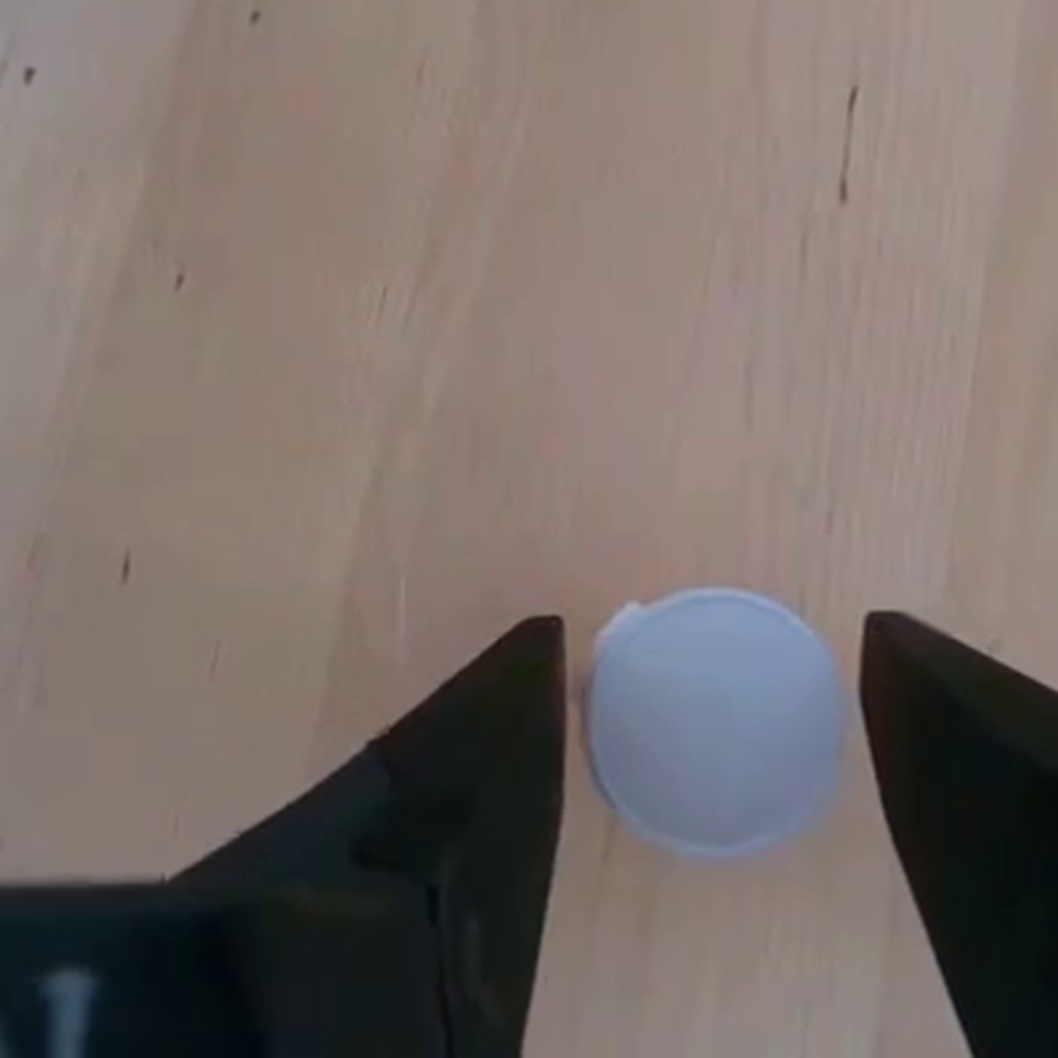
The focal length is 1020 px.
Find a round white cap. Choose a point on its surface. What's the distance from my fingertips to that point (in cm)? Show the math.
Where the fingertips would meet: at (739, 671), depth ~ 10.9 cm
Round white cap: at (707, 720), depth ~ 10.3 cm
Ahead = object depth - fingertip depth = 10.3 - 10.9 = -0.6 cm
Right of the fingertips ~ -0.4 cm
Down from the fingertips ~ 0.4 cm
Distance = sqrt(ahead**2 + right**2 + down**2) = sqrt((-0.6)**2 + (-0.4)**2 + 0.4**2) = 0.8 cm
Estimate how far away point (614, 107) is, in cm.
17.3
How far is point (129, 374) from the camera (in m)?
0.164
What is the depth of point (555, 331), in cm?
16.7
